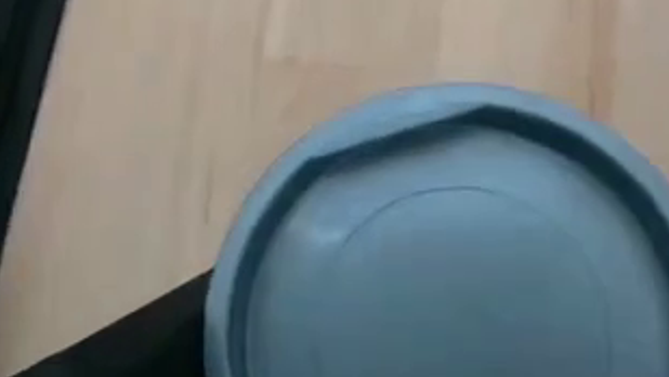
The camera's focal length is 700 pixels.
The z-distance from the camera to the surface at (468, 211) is 0.087 m.
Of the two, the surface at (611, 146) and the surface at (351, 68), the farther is the surface at (351, 68).
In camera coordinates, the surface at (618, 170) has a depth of 0.085 m.
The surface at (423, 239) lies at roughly 0.087 m from the camera.
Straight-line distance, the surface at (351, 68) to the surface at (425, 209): 0.096 m.
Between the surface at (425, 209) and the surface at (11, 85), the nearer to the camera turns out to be the surface at (425, 209).
